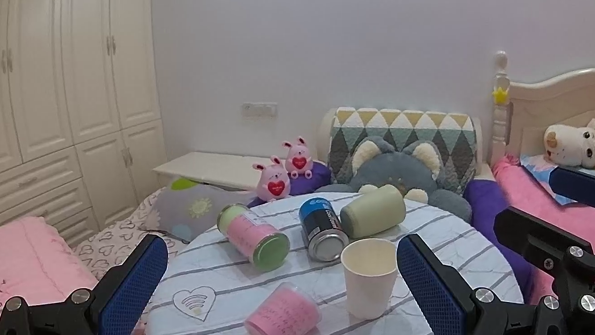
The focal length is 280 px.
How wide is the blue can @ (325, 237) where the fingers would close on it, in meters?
Close to 0.059 meters.
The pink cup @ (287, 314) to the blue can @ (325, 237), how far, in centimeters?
15.7 centimeters
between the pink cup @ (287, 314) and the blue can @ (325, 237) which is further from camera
The blue can is deeper.
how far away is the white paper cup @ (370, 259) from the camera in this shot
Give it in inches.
The white paper cup @ (370, 259) sits about 12.5 inches away.
